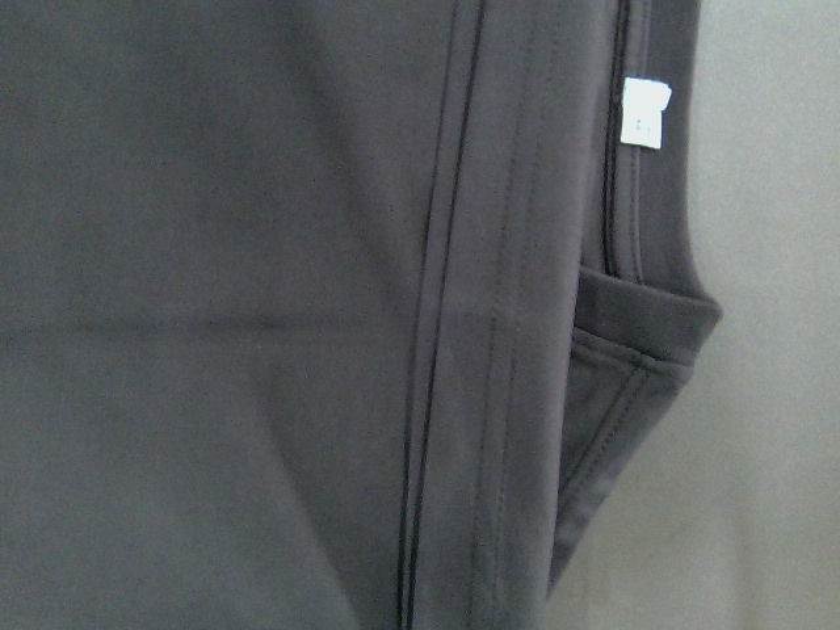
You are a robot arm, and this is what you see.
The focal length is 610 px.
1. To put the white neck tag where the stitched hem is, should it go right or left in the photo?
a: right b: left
b
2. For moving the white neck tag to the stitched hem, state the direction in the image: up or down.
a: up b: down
b
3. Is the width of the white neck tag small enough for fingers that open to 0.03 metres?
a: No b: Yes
b
